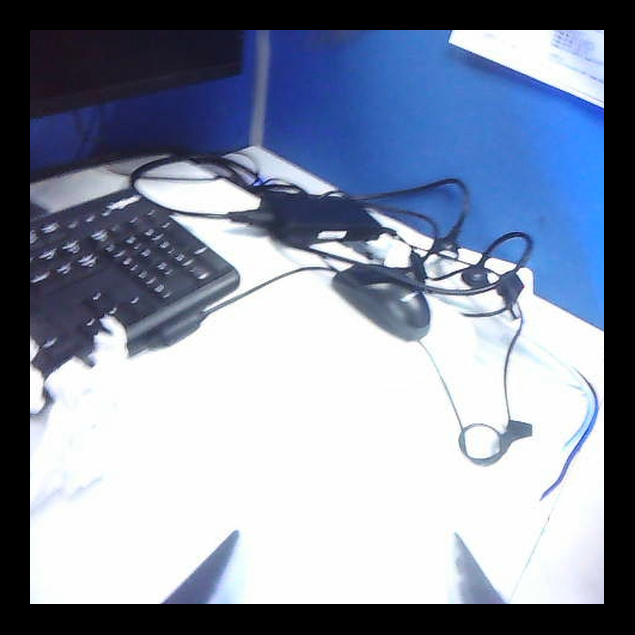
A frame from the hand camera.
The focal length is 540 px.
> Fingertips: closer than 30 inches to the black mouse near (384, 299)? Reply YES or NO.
YES
